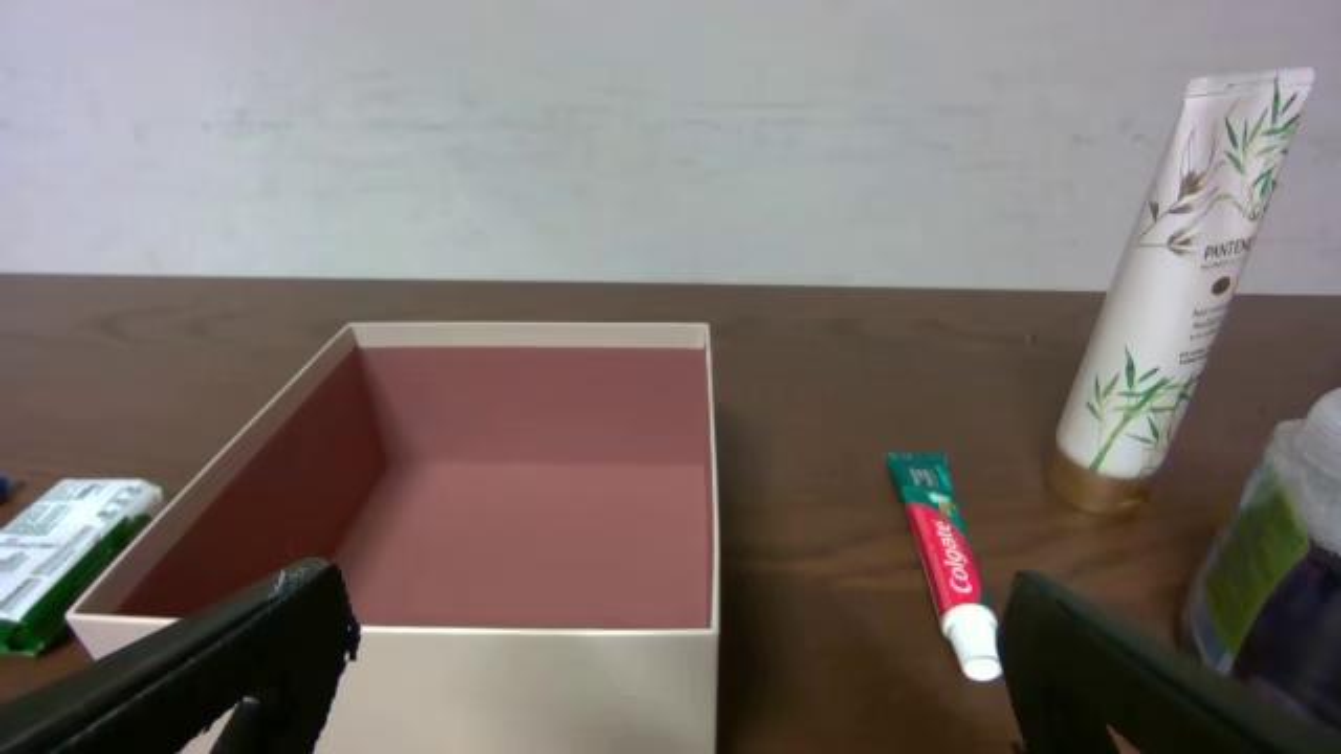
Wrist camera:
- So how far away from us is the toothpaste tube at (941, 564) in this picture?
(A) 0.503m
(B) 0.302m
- (B) 0.302m
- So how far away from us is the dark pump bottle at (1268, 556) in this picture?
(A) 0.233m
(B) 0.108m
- (A) 0.233m
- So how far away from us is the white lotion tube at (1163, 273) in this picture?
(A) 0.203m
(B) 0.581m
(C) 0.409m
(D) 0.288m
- (D) 0.288m
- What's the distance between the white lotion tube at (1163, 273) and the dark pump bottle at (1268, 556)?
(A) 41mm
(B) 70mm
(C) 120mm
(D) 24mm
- (C) 120mm
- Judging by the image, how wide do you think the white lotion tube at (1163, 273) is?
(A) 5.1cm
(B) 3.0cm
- (A) 5.1cm
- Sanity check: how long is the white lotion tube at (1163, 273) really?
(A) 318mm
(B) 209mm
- (B) 209mm
